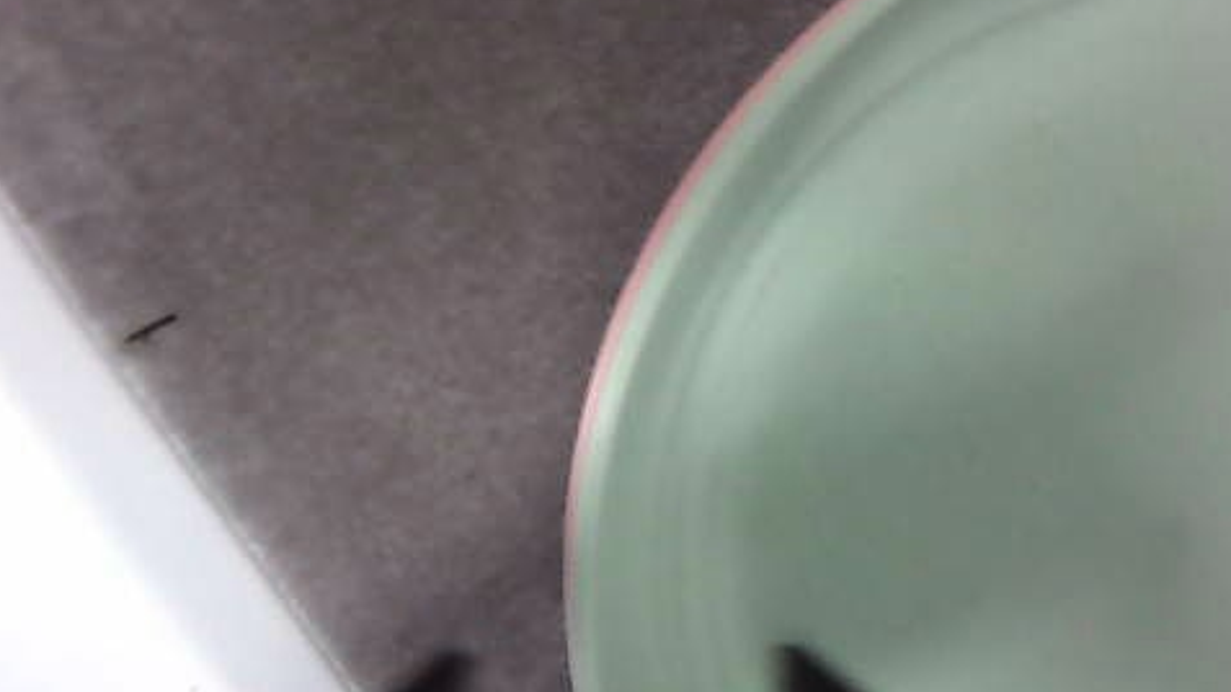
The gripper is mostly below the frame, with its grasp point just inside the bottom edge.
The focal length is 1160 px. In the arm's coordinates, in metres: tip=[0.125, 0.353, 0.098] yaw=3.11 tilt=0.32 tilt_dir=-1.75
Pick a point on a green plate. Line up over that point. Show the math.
Green plate: at (1064, 388)
Going straight down, the gripper lands at: (607, 588)
Offset right in the picture ≈ 0.078 m
Offset up in the picture ≈ 0.030 m
Picture right, in the arm's axes = (cos(yaw), sin(yaw)) = (cos(3.11), sin(3.11)) = (-1.000, 0.032)
Picture up, in the arm's axes = (-sin(yaw), cos(yaw)) = (-0.032, -1.000)
Move = offset right * picture right + offset up * picture up = 0.078 * (-1.000, 0.032) + 0.030 * (-0.032, -1.000) = (-0.079, -0.028) m
Goal = tip + move = (0.125, 0.353) + (-0.079, -0.028) = (0.046, 0.325) m
Length of the move = sqrt((-0.079)^2 + (-0.028)^2) = 0.084 m
Lined up before the move (within 0.02 m)? 0.084 >= 0.02, so no
